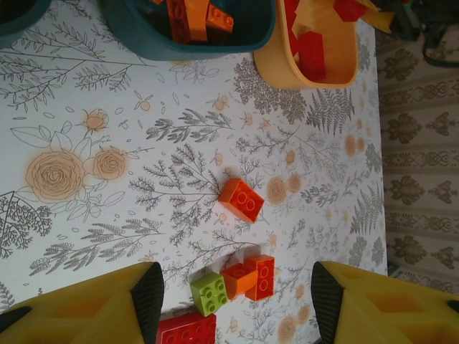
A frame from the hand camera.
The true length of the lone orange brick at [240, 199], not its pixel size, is 2.1 in.
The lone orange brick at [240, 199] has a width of 1.4 in.
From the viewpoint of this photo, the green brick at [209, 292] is 11.4 in away.
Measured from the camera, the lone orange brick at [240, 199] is 12.4 in away.
